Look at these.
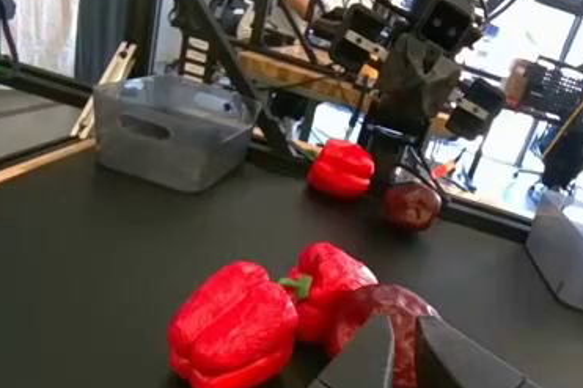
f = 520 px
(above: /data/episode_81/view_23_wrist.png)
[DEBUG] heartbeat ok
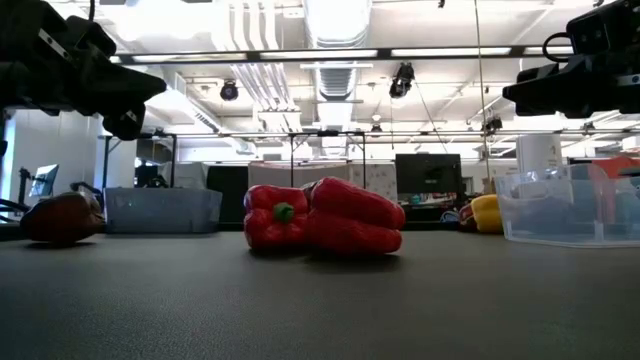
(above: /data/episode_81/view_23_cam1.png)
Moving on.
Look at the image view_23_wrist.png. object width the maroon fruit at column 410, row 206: 6.8 centimetres
